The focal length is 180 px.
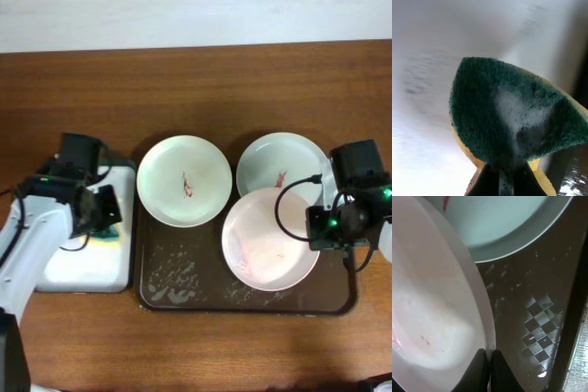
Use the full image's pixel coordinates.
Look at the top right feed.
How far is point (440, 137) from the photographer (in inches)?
6.15

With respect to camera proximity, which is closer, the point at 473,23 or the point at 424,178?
the point at 473,23

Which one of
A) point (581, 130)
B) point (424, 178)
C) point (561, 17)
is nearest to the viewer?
point (581, 130)

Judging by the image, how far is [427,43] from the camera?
0.141 m

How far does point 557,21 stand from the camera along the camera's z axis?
135 mm

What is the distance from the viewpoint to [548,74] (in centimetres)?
14.3

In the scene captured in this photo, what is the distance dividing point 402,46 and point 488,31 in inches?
2.63

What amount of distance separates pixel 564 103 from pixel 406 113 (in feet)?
0.414

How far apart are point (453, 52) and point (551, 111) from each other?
0.308ft

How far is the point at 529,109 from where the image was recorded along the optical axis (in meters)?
0.082

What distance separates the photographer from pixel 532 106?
82 millimetres

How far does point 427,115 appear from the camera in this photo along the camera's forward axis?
6.00 inches

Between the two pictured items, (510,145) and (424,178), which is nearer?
(510,145)

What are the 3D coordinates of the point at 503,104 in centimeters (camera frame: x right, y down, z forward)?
(0.6, 0.3, 8.3)

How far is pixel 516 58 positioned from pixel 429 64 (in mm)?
69

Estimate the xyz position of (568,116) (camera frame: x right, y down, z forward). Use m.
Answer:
(0.037, 0.009, 0.080)

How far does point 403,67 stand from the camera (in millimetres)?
145

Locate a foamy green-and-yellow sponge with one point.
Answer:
(519, 114)
